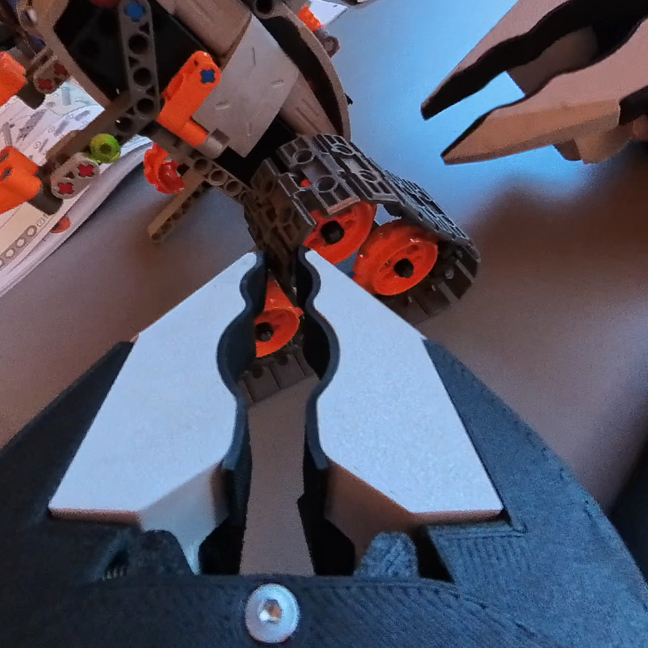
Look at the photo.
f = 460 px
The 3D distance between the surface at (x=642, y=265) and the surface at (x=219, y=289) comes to 200 millimetres.
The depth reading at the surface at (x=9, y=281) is 227 millimetres.
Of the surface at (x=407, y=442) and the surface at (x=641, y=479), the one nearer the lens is the surface at (x=407, y=442).
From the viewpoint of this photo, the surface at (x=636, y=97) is 168 millimetres away.
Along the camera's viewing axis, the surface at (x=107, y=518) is 63 millimetres out.
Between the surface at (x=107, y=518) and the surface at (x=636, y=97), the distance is 205 millimetres.
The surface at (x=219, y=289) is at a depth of 109 millimetres.
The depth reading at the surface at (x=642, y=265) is 218 millimetres.
